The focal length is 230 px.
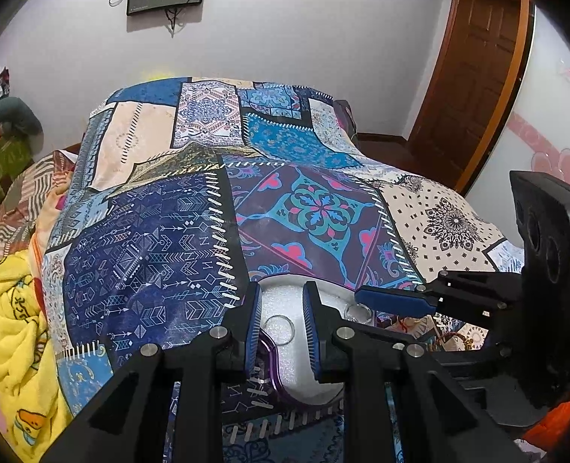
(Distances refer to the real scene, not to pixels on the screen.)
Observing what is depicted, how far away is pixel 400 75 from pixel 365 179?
1.861 metres

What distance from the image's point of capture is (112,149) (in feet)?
1.170

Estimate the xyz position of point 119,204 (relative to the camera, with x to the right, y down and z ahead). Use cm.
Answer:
(-19.1, -3.1, 21.6)

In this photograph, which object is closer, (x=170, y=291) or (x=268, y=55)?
(x=170, y=291)

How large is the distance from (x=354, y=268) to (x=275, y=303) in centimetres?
10.6

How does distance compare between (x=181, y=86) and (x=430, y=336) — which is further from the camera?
(x=181, y=86)

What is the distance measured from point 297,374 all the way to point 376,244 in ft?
0.589

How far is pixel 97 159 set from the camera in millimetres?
328

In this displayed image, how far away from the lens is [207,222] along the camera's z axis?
219 mm

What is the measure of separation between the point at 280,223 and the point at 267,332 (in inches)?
4.66

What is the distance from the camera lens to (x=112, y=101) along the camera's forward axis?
40.5cm

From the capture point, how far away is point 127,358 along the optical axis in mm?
131

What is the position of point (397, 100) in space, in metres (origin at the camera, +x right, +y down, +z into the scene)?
(1.018, -1.178, 1.653)

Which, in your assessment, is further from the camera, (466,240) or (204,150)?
(204,150)

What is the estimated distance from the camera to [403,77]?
146.6 centimetres

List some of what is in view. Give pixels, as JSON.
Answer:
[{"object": "yellow blanket", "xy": [8, 319]}, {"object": "wooden door", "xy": [474, 75]}]

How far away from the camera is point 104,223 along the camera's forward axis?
20.1 cm

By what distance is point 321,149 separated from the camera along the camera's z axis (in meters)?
0.571
